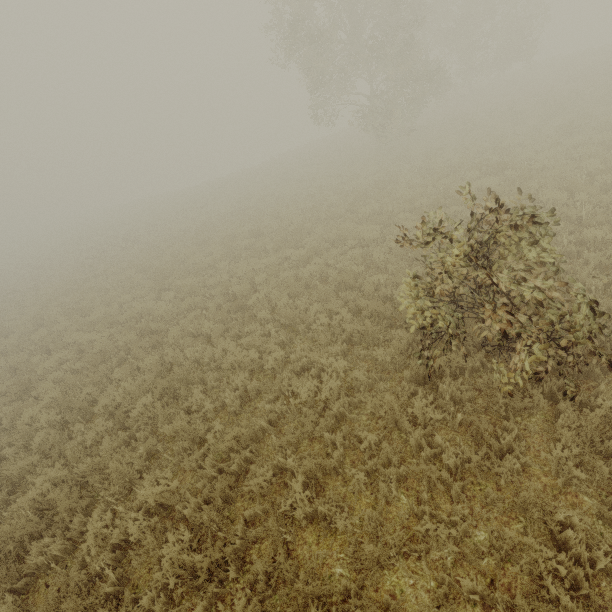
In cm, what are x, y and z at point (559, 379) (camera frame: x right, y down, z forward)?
(393, 114, 492)

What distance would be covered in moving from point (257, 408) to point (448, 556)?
4.02 meters

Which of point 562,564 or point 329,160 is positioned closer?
point 562,564

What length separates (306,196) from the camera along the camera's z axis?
17613 millimetres

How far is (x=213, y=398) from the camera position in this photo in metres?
6.91

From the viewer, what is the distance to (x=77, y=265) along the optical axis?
22.4 meters

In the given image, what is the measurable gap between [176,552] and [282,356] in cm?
376

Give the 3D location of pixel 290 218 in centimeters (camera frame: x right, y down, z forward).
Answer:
(-77, -432, 1583)

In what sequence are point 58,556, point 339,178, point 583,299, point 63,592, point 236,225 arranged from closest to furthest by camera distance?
point 583,299, point 63,592, point 58,556, point 236,225, point 339,178

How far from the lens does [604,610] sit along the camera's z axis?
120 inches

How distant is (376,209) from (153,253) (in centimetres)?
1286

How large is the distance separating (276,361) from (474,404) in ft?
12.6

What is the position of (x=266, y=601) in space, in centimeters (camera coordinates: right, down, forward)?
(-46, 341, 369)

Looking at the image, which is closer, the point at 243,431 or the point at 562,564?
the point at 562,564

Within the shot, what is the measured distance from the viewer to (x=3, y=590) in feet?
15.9

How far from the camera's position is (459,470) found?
168 inches

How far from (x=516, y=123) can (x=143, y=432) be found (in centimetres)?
2310

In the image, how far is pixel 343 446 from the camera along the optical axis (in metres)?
5.25

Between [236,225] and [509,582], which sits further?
[236,225]

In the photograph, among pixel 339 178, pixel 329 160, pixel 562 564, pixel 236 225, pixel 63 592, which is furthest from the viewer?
pixel 329 160

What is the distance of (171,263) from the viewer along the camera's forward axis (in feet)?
52.2

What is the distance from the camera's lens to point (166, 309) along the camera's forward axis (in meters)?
11.2
